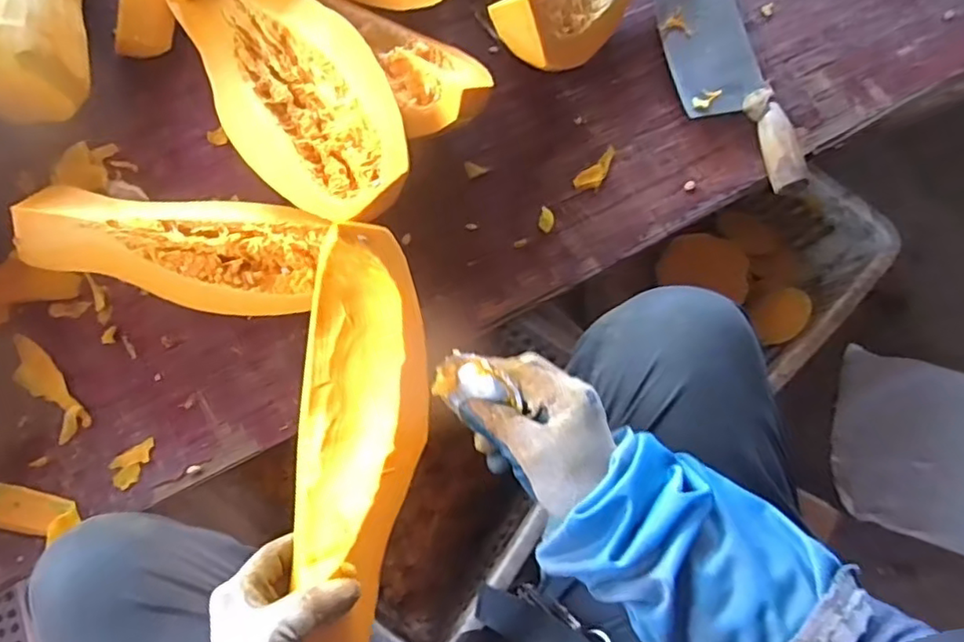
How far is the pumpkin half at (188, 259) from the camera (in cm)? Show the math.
Edge pixels: (14, 238), (317, 265)
True size ≈ 28.1 cm
Size in pixels = sqrt((317 - 14)^2 + (265 - 238)^2) = 304 px
Focal length ≈ 610 px
Depth = focal length * true size / size in pixels = 610 * 28.1 / 304 = 56.4 cm
